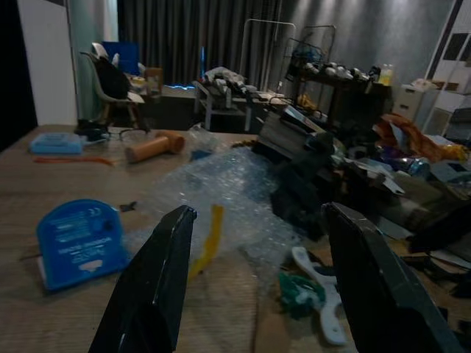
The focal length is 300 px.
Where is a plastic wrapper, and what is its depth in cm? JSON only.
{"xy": [234, 179], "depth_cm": 36.7}
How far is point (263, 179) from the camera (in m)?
0.395
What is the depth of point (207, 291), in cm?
27.5
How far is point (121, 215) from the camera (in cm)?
37.8
